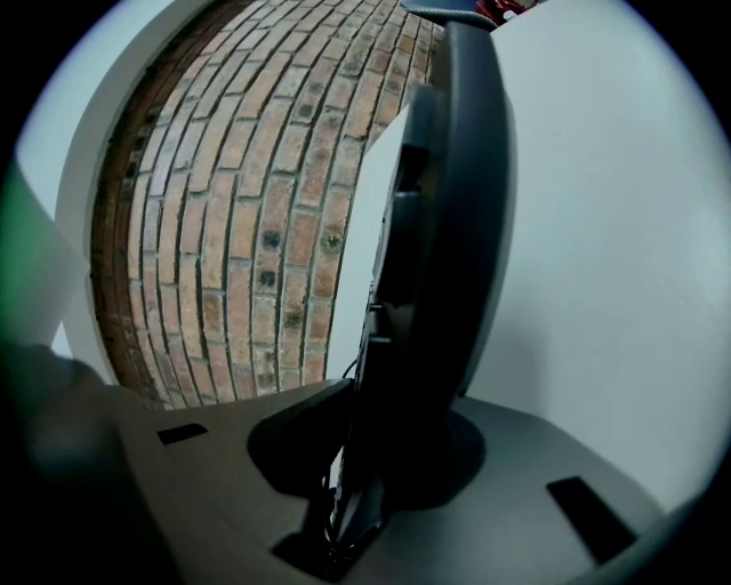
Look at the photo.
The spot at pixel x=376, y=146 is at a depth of 30 cm.
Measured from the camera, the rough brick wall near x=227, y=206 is 31 cm away.
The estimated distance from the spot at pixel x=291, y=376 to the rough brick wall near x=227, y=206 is 47 cm.
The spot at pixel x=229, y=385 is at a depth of 40 cm.
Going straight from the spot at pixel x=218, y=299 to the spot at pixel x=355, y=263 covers 35 cm.
